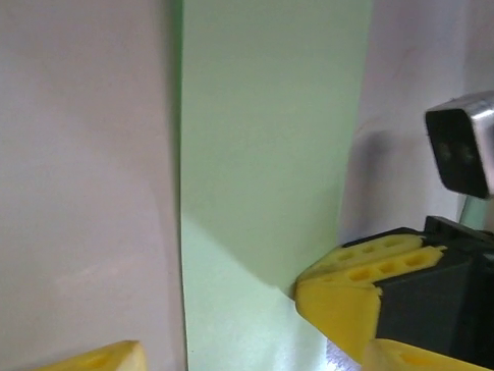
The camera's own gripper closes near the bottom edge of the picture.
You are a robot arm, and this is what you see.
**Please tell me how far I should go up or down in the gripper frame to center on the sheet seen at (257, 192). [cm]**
up: 1.4 centimeters

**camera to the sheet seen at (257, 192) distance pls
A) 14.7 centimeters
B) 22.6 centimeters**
A)

